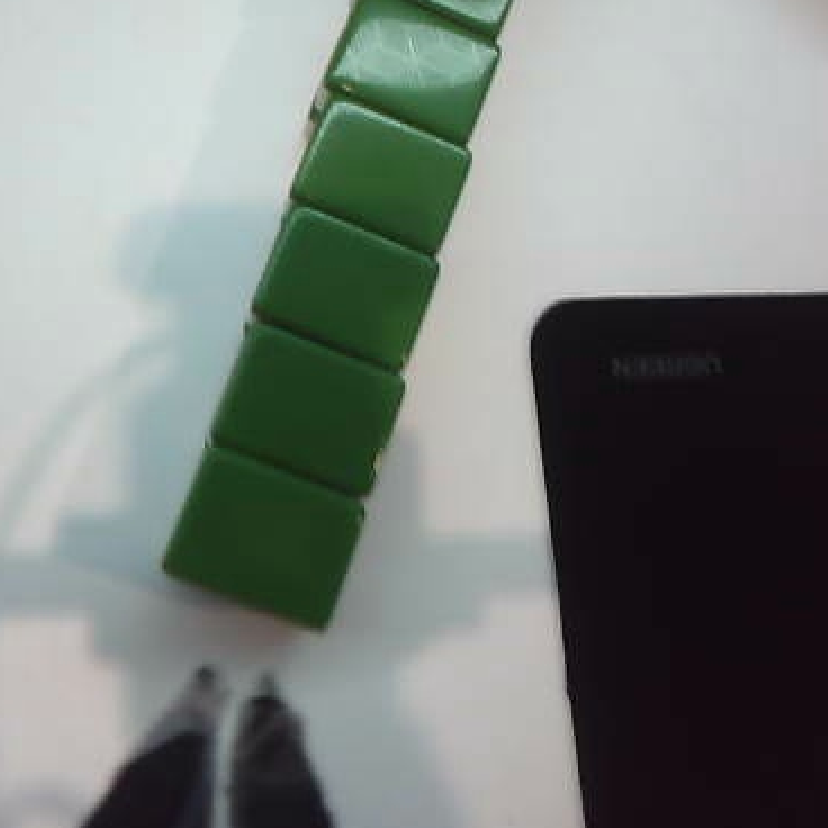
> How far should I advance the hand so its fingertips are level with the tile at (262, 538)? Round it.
13 centimeters
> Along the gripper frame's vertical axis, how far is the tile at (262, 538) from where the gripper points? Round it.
down: 9 centimeters
